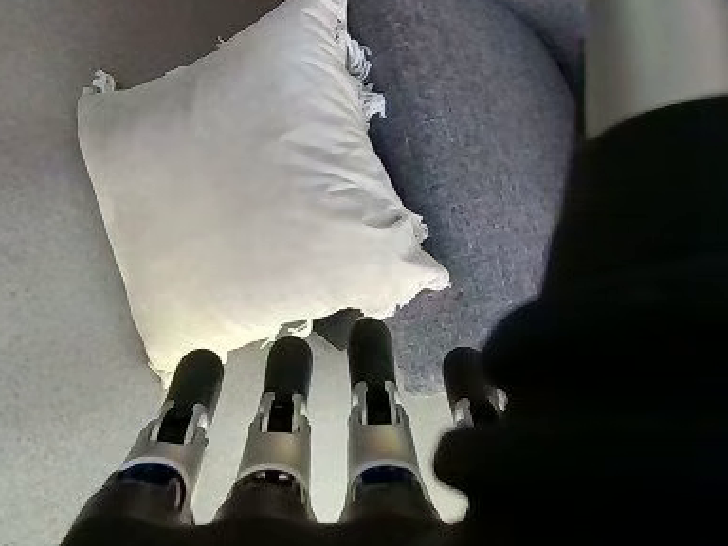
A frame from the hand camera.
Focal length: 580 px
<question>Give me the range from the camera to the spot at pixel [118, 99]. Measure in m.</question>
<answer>Roughly 0.700 m.</answer>
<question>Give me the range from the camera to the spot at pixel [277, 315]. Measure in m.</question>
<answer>Roughly 0.656 m.</answer>
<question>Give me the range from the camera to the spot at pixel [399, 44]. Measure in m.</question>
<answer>Roughly 0.672 m.</answer>
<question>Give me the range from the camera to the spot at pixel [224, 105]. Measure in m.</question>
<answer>Roughly 0.612 m.</answer>
